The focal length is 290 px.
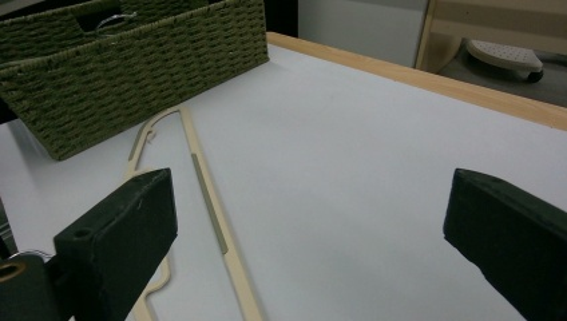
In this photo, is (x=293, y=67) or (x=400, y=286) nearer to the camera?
(x=400, y=286)

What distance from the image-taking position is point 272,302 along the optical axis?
21.9cm

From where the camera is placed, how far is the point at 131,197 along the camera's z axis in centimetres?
7.2

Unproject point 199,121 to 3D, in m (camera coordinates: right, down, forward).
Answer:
(-0.118, -0.056, 0.415)

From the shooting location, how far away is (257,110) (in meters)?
0.42

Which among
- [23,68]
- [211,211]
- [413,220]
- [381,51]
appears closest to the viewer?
[413,220]

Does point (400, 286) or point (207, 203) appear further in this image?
point (207, 203)

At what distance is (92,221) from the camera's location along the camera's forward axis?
6.2 cm

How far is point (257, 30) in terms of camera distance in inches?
19.43

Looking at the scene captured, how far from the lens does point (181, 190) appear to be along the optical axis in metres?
0.32

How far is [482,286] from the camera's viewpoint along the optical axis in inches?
8.40

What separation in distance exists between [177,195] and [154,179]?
246mm

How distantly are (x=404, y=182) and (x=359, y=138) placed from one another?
83mm

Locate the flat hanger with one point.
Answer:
(207,206)

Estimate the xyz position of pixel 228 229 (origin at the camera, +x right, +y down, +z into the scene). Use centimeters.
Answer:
(-5.2, 6.5, 27.3)

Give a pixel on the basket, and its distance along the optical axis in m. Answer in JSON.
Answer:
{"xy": [135, 74], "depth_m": 0.391}

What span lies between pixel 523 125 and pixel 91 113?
1.760 feet

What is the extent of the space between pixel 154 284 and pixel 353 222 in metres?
0.18

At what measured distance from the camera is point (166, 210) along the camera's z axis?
3.37 inches
